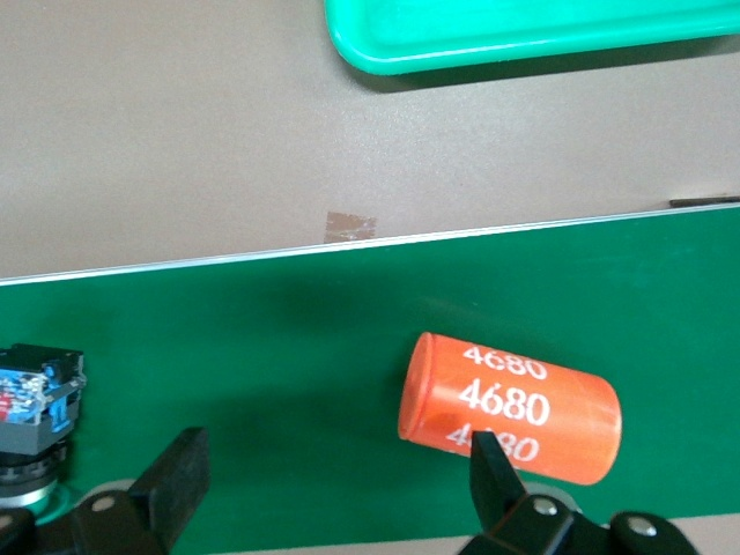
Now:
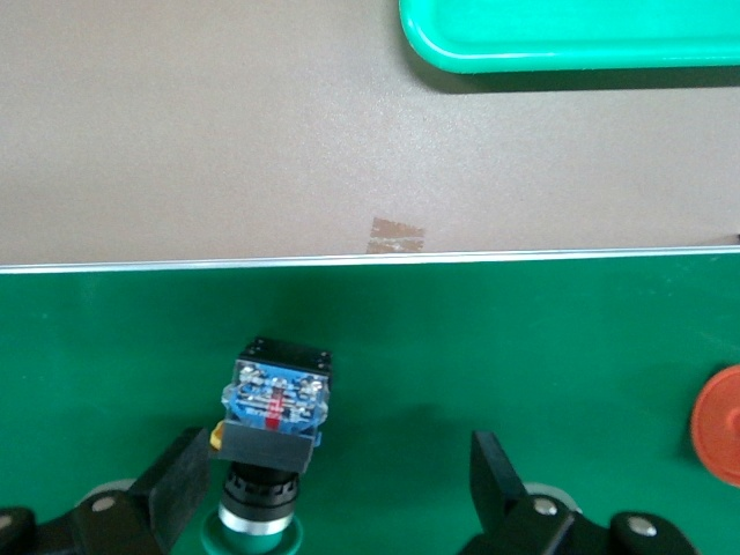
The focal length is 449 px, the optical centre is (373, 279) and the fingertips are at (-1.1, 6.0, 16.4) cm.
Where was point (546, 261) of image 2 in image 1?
[475, 237]
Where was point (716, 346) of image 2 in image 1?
[638, 308]
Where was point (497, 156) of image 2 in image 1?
[435, 146]
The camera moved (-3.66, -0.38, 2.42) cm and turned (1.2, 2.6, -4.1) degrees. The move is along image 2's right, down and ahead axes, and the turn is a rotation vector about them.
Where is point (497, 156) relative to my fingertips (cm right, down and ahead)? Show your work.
In image 1: (435, 146)
Lens distortion: small
Without the rotation = (435, 146) rotated by (-1.2, -2.6, 4.1) degrees = (423, 161)
Parallax in x = 423 - 497 = -74 px
Pixels from centre = 423 - 373 = 50 px
Depth = (focal length * move right - pixels from centre * move ahead) / parallax = (449 * (-3.66) - 50 * 2.42) / (-74) = (-1643.34 - 121) / (-74) = -1764.34 / (-74) = 23.8 cm
Right of the camera = (x - centre x) * depth / focal length = (497 - 373) * 23.8 / 449 = 6.6 cm
Down from the camera = (y - centre y) * depth / focal length = (156 - 279) * 23.8 / 449 = -6.5 cm
Offset = (right, down, depth) - fingertips = (6.6, -6.5, 23.8) - (-1.1, 6.0, 16.4) = (7.7, -12.5, 7.4) cm
Would closing now pinch that exact spot? no
